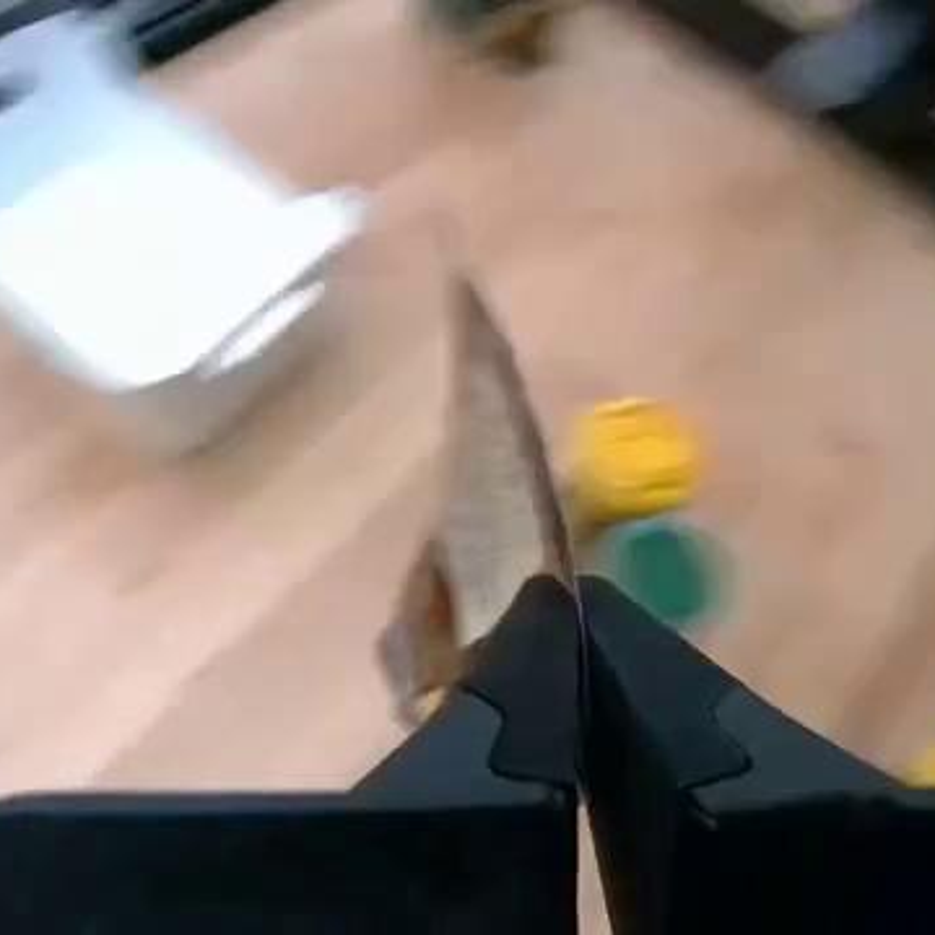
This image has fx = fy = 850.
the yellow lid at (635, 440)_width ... 47 millimeters
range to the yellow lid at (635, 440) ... 327 millimeters
